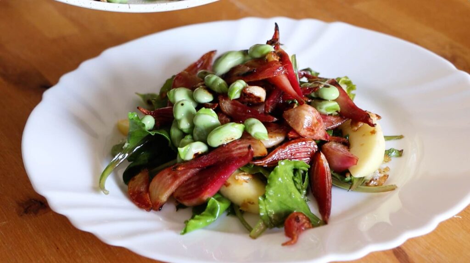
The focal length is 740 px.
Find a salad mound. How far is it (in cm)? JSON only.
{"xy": [252, 141], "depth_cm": 44.3}
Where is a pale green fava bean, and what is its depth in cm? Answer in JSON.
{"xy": [225, 134], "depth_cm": 43.5}
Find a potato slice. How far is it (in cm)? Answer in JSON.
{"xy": [366, 147], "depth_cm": 46.0}
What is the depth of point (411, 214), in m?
0.42
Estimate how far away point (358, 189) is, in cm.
45.2
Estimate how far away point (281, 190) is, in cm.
43.4
